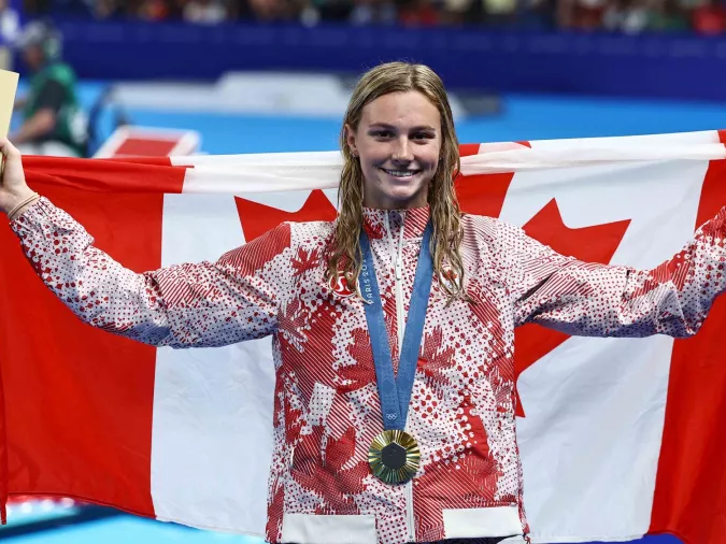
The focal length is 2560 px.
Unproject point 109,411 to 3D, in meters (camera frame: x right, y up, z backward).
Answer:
(-0.68, -0.37, -6.87)

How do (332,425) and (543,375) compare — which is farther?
(543,375)

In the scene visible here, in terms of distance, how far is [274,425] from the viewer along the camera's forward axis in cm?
540

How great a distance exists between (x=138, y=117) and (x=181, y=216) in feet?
87.5

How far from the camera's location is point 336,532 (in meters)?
5.02

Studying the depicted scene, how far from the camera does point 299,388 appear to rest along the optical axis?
5216 millimetres

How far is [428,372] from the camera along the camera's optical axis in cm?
504

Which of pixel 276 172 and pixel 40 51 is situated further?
pixel 40 51

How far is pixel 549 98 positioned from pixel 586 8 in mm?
1526

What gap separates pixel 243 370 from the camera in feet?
22.9

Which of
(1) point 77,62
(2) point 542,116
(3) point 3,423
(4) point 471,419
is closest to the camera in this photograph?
(4) point 471,419

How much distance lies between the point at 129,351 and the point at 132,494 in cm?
39

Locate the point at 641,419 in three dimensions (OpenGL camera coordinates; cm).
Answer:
(76, -40, -700)

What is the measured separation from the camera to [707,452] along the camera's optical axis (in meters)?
6.75

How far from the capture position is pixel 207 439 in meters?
7.04

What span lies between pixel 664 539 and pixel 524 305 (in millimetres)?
3477

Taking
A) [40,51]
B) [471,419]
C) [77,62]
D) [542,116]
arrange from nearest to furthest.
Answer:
[471,419] → [40,51] → [542,116] → [77,62]

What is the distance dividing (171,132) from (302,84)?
65.5 ft

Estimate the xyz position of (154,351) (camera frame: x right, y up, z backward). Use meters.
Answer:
(-0.57, -0.22, -6.97)

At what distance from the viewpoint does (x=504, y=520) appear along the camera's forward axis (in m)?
5.06

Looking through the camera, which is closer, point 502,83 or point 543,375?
point 543,375

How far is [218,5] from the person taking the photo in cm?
4289

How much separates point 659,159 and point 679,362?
21.8 inches
